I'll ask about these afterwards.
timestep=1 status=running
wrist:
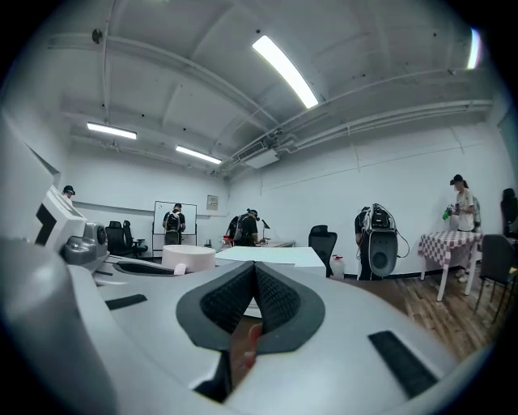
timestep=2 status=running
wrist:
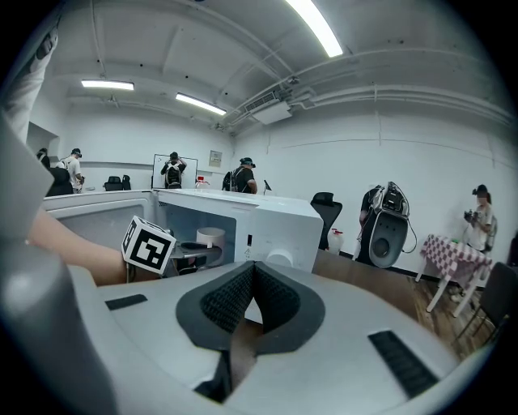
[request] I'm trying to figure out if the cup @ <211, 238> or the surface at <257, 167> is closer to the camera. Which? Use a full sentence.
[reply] Between the cup @ <211, 238> and the surface at <257, 167>, the one more in the foreground is the cup @ <211, 238>.
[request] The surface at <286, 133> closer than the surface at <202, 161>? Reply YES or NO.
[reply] YES.
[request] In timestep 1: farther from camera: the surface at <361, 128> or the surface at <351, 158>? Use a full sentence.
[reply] Of the pair the surface at <361, 128> and the surface at <351, 158>, the one farther out is the surface at <351, 158>.
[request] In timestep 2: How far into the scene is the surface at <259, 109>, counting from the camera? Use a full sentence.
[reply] The distance from the camera to the surface at <259, 109> is 7.6 feet.
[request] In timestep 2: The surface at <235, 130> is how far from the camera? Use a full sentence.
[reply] The distance between the lens and the surface at <235, 130> is 13.0 feet.
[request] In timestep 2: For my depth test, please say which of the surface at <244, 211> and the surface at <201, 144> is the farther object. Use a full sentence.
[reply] As for the surface at <244, 211> and the surface at <201, 144>, the farther away is the surface at <201, 144>.
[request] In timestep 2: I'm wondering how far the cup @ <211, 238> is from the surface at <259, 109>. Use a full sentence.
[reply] The surface at <259, 109> and the cup @ <211, 238> are 9.9 feet apart.
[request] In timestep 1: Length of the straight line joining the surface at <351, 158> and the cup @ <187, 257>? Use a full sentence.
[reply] The cup @ <187, 257> lies at a distance from the surface at <351, 158> of about 9.5 feet.
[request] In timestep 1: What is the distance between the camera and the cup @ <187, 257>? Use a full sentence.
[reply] The camera sees the cup @ <187, 257> at a depth of 0.5 feet.
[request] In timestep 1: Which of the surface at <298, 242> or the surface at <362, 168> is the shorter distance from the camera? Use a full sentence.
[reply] Of the two, the surface at <298, 242> and the surface at <362, 168>, the one nearest the camera is the surface at <362, 168>.
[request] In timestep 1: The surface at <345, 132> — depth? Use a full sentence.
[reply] The range from the camera to the surface at <345, 132> is 5.8 feet.
